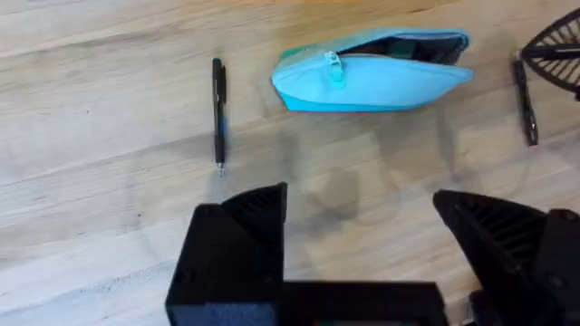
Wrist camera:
Is pixel (484, 155) more than 10 inches from where the picture was taken? -> yes
Straight-line distance, pixel (101, 223) to pixel (484, 155)? Tell me briefly. -> Approximately 20.5 inches.
Which is closest to the camera between pixel (502, 126) and pixel (148, 85)? Tell me briefly. -> Pixel (148, 85) is closer.
When you look at this photo, can you tell me which of the two, pixel (380, 78) or pixel (323, 23), is positioned farther away from the camera that took it? Tell me briefly. -> I'd go with pixel (323, 23).
What is the depth value of pixel (484, 54)? Tell me briefly. -> It's 18.9 inches away.
